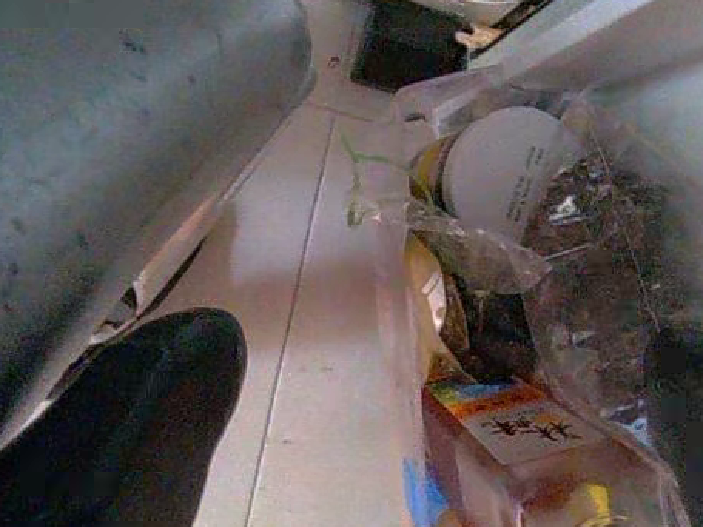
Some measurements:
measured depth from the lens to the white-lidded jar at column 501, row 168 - 0.310 m
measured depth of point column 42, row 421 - 0.069 m
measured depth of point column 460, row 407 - 0.265 m
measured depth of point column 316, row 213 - 0.542 m
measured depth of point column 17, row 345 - 0.071 m
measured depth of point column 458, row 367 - 0.299 m
